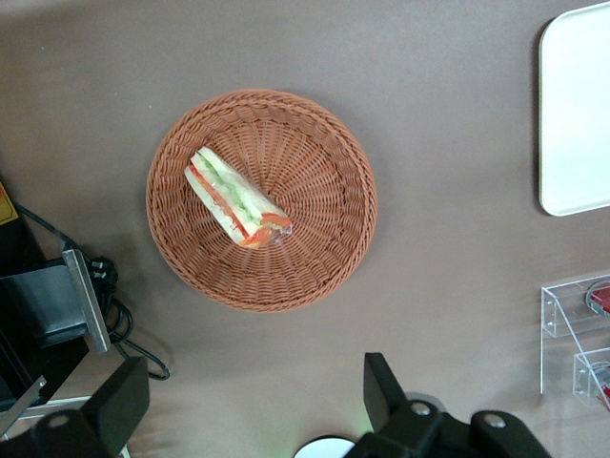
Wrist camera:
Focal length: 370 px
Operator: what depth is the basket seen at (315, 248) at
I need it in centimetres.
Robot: 53.6
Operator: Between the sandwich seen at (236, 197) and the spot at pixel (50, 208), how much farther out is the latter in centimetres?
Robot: 9.5
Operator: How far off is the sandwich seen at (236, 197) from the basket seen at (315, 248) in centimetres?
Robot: 15.9
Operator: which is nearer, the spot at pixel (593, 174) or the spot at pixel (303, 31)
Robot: spot at pixel (303, 31)
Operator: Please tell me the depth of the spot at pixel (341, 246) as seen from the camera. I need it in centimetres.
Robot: 51.9
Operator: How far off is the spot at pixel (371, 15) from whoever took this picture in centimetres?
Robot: 44.8
